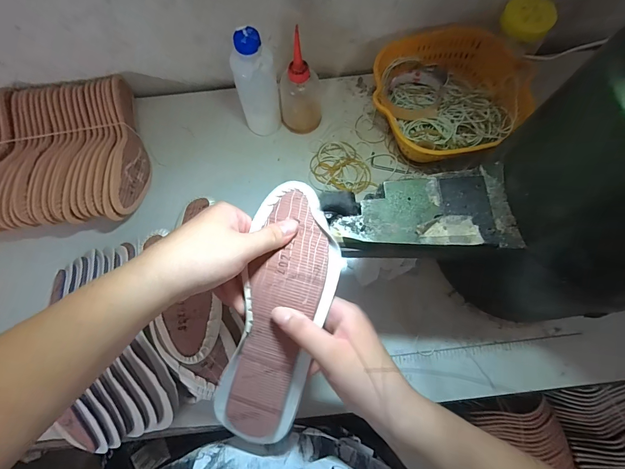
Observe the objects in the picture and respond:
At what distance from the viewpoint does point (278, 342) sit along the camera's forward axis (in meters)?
0.31

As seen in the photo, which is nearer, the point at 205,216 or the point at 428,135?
the point at 205,216

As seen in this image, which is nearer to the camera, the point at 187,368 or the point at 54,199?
the point at 187,368

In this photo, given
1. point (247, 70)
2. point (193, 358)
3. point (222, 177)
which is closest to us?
point (193, 358)

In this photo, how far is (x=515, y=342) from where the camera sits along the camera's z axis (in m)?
0.47

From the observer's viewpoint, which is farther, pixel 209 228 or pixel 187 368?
pixel 187 368

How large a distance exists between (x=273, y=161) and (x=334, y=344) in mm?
358

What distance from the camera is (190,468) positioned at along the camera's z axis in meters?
0.32

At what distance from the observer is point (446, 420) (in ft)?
0.88

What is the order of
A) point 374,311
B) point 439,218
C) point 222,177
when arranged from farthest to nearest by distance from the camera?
point 222,177 → point 374,311 → point 439,218

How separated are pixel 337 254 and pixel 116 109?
0.43 metres

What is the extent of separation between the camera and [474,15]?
19.92 inches

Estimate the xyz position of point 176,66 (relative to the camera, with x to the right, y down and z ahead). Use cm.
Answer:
(-21.4, -26.3, 54.3)

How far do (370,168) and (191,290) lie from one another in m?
0.37

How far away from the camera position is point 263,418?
322 millimetres

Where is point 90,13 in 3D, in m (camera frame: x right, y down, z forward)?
(-0.282, -0.280, 0.439)

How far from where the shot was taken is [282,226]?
0.31m

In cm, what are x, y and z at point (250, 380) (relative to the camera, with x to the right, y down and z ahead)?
(-5.7, 13.4, 31.7)

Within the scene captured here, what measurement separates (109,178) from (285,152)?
0.25 metres

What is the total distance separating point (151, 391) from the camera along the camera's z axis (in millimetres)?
428

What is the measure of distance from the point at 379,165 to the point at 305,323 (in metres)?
0.33

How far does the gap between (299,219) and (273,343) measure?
0.12 meters

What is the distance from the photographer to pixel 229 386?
324mm
